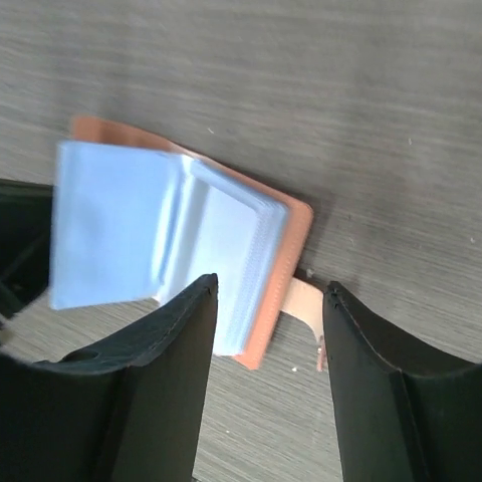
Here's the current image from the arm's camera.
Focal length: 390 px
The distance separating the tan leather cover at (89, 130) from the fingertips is 7 inches.
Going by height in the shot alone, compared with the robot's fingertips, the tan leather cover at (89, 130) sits higher.
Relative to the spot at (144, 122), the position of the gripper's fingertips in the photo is lower.
